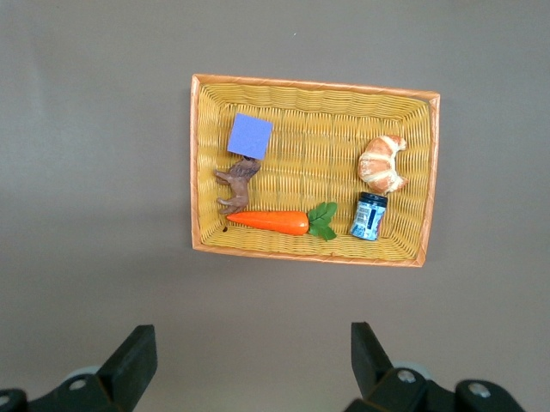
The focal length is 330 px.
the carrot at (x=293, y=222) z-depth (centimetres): 57.9
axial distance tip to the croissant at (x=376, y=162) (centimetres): 39.6
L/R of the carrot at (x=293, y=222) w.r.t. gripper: right
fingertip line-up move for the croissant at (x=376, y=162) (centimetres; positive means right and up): (18.0, 8.8)
